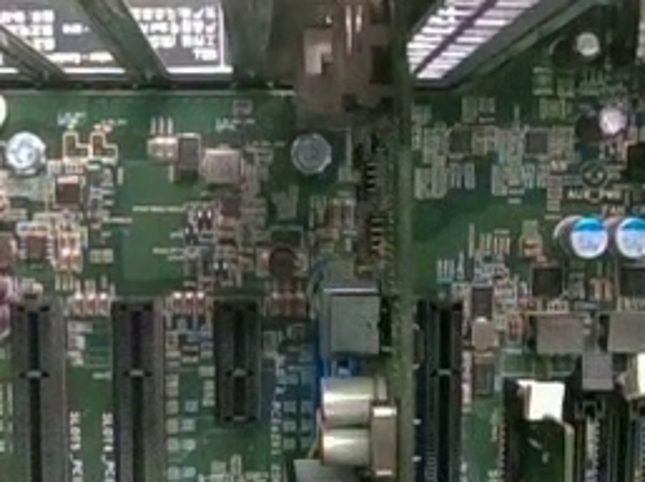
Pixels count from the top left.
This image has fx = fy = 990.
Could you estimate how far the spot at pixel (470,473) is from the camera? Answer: 21 cm.
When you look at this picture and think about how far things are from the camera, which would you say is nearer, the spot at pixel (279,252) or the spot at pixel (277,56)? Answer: The spot at pixel (277,56).
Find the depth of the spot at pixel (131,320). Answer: 20 cm.
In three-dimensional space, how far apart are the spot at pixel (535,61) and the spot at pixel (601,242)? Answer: 4 cm.
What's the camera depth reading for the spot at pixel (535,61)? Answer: 21 cm.
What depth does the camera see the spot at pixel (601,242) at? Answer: 20 cm.
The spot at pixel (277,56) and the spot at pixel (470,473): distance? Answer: 10 cm.
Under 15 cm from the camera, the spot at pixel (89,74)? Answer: No.
